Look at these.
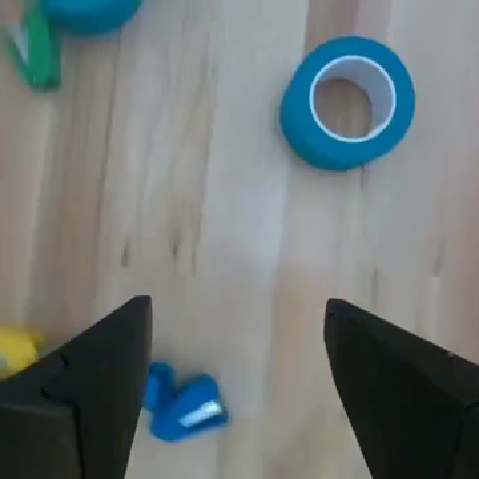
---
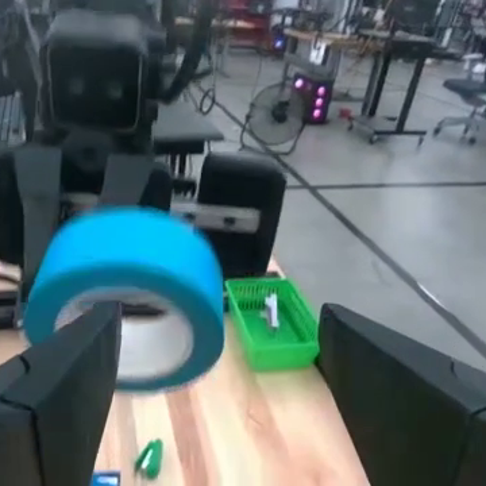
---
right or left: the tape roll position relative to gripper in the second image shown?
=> left
